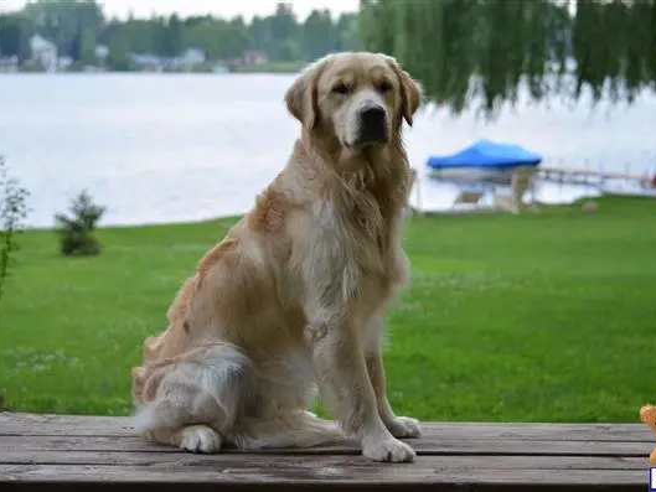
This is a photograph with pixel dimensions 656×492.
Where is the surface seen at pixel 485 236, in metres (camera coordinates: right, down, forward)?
(2.19, -0.14, 13.44)

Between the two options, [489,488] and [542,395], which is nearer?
[489,488]

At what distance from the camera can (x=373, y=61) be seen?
2.46 meters

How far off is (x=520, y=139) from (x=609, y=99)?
13.1 m

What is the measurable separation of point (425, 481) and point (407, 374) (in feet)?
12.2

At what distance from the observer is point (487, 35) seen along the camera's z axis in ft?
27.1

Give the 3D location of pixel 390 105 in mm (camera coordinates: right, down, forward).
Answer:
(159, -360, 2482)

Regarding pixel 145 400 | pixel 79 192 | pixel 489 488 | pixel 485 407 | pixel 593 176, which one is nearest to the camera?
pixel 489 488

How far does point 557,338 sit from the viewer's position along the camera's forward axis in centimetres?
694

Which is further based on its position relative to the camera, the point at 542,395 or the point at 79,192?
the point at 79,192

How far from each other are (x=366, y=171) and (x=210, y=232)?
37.3 feet

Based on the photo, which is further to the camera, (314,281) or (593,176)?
(593,176)

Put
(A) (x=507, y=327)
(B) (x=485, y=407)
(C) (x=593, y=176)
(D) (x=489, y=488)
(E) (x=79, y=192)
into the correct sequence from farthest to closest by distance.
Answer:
(C) (x=593, y=176)
(E) (x=79, y=192)
(A) (x=507, y=327)
(B) (x=485, y=407)
(D) (x=489, y=488)

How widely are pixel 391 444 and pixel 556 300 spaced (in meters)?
6.14

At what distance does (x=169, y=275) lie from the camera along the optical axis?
975 centimetres

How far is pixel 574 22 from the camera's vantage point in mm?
7987

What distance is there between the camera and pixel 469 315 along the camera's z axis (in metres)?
7.69

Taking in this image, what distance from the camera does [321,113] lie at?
98.1 inches

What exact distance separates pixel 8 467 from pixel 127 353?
4.37 metres

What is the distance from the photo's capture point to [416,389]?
5.59 m

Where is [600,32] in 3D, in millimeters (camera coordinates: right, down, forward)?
(2204, -1723, 7795)

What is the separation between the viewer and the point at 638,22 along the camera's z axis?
774 centimetres

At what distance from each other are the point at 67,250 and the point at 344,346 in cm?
971
